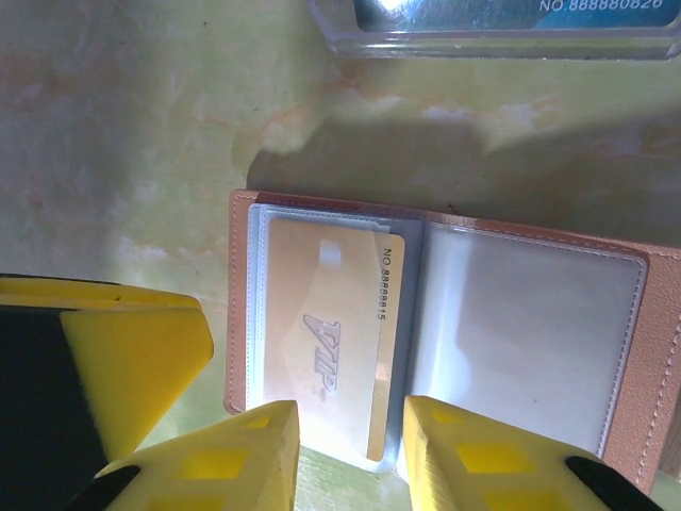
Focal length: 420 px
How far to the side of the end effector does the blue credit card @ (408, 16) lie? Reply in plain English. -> From here, 0.02 metres to the right.
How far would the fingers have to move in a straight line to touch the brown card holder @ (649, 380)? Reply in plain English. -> Approximately 0.08 metres.
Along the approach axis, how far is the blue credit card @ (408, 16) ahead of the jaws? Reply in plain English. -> 0.07 metres ahead.
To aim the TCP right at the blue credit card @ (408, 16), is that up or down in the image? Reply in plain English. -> Shift up.
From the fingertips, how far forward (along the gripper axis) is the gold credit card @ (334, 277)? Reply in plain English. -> Looks like 0.06 metres.
